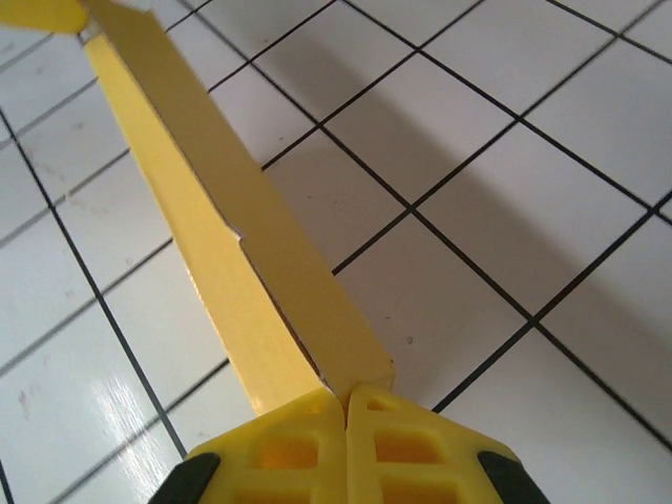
Depth check: which is nearer the camera, the surface at 74,443 or the surface at 408,23?
surface at 74,443

which one closer to camera, the surface at 578,231 or the surface at 638,394?
surface at 638,394

Let me know the depth of the surface at 383,144. Measure in meters.
0.295

Which one is closer to the lens, the surface at 387,81 or the surface at 43,405, in this image?
surface at 43,405

How long would a straight line from the surface at 408,23 to the surface at 43,405 be, in meters?
0.385

